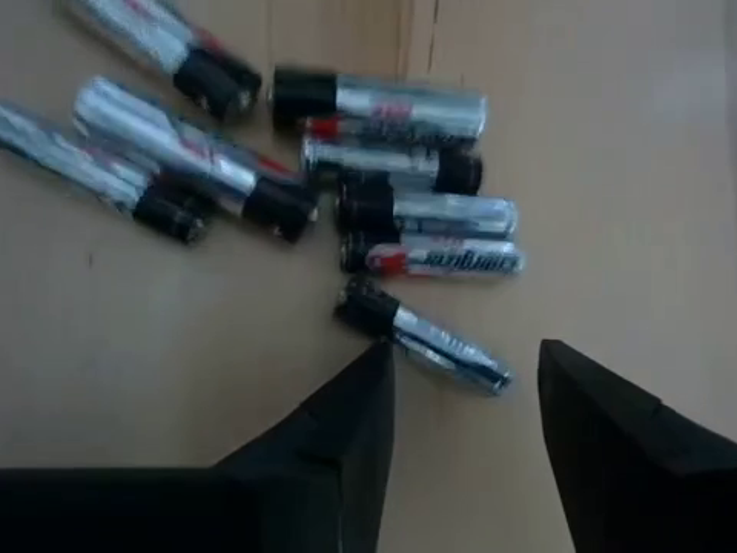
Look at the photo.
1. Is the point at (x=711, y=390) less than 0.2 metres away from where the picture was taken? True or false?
true
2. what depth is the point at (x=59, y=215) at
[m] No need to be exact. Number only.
0.11
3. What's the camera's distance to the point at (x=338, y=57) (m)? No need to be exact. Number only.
0.12
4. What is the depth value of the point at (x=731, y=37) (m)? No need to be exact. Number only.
0.16
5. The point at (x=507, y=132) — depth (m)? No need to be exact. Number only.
0.13
